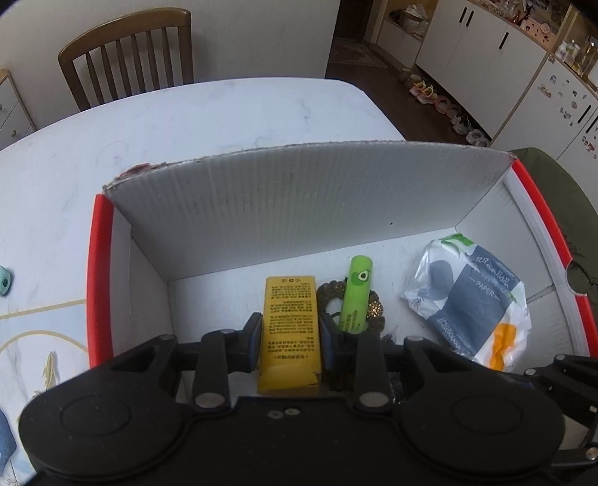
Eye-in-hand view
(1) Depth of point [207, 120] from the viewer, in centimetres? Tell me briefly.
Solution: Point [207, 120] sits 28.7 centimetres from the camera.
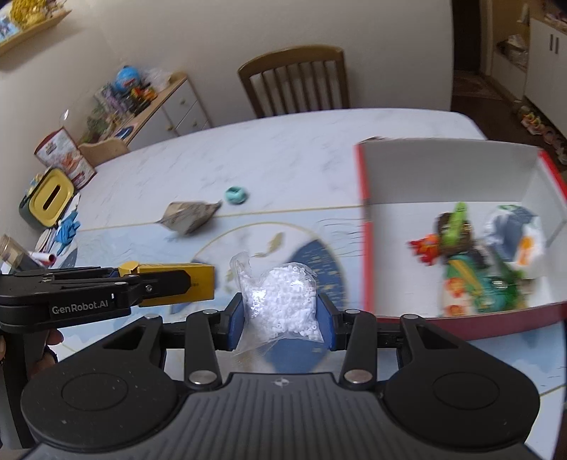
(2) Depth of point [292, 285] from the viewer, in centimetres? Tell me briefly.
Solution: Point [292, 285] sits 13.7 centimetres from the camera.
